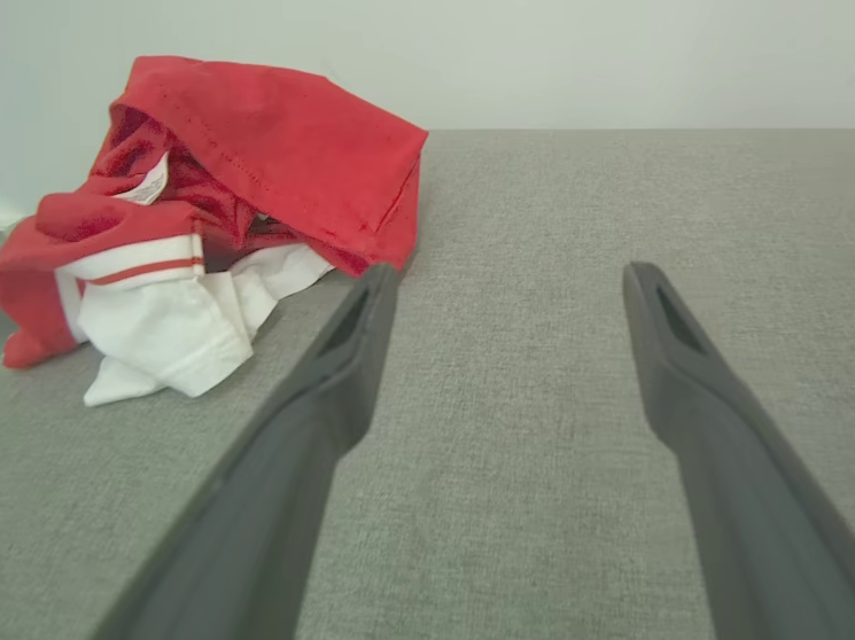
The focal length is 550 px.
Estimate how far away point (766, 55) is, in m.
0.59
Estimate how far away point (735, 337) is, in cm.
24.4
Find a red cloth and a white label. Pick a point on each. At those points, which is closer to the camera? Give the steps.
Red cloth: at (280, 147), depth ≈ 28.9 cm
White label: at (148, 190), depth ≈ 25.9 cm
Depths: 25.9 < 28.9
Closer: white label
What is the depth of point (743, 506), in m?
0.06
